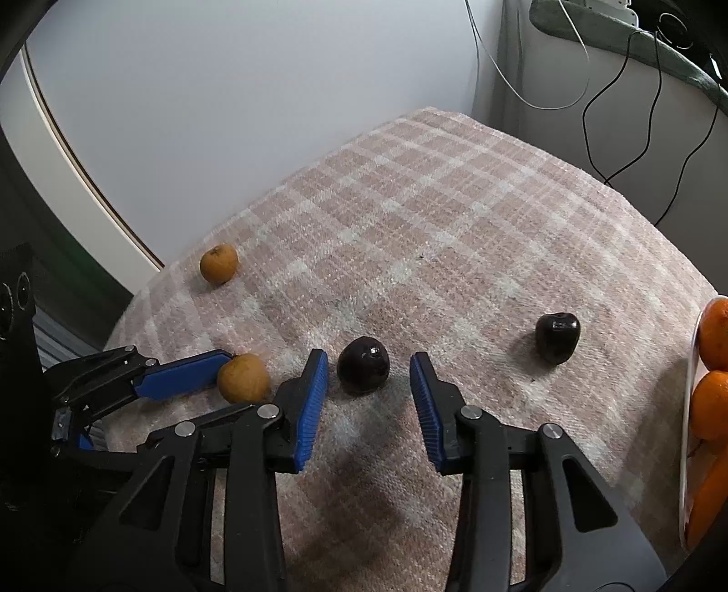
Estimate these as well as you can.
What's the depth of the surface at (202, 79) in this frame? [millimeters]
148 mm

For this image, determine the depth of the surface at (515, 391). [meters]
0.113 m

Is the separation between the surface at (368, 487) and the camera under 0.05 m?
Nope

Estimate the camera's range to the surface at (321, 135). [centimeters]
25.9 cm

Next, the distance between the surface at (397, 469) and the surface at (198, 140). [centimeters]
26.6 cm

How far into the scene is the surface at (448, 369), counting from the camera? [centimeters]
12.6 cm

